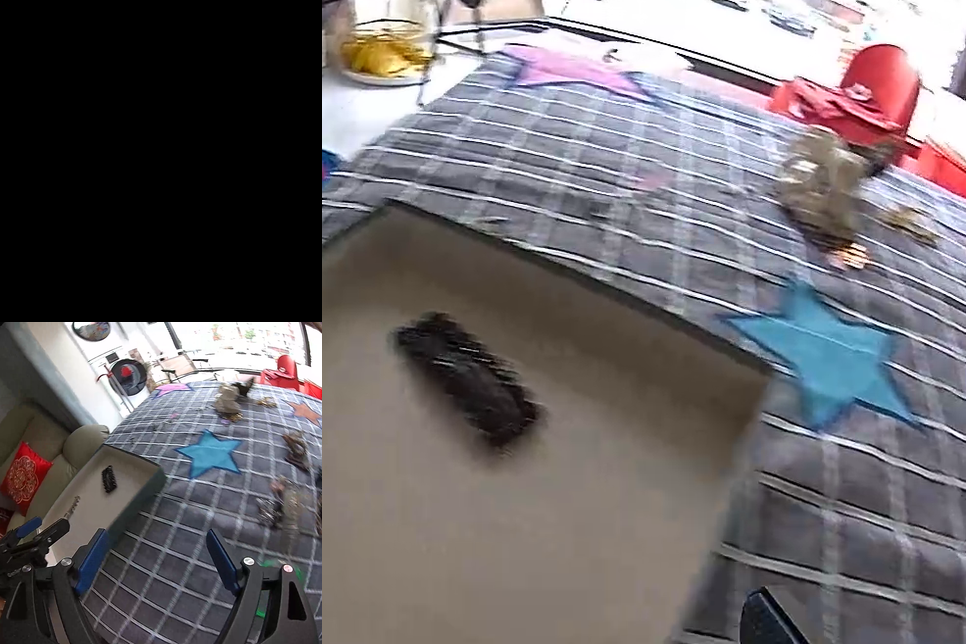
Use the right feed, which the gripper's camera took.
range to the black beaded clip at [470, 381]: 9.5 inches
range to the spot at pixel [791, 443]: 11.2 inches
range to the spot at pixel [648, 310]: 10.8 inches
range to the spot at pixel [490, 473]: 8.7 inches
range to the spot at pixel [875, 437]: 12.1 inches
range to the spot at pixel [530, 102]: 20.1 inches
